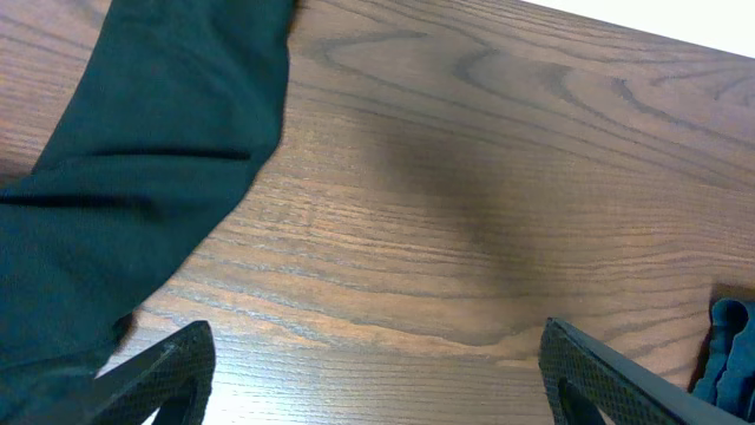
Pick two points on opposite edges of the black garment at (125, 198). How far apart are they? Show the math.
Real size ≈ 13.3 cm
Endpoints: (45, 149), (198, 242)
Size in the image = sqrt((198 - 45)^2 + (242 - 149)^2) = 179 px
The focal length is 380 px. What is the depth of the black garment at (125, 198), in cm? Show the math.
Distance from the camera = focal length * real size / size in the image = 380 * 13.3 / 179 = 28.2 cm
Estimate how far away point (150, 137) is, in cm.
29.9
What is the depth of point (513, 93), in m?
0.365
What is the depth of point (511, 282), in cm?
33.0
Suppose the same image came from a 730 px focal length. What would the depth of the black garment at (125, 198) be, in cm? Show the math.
Distance from the camera = focal length * real size / size in the image = 730 * 13.3 / 179 = 54.2 cm
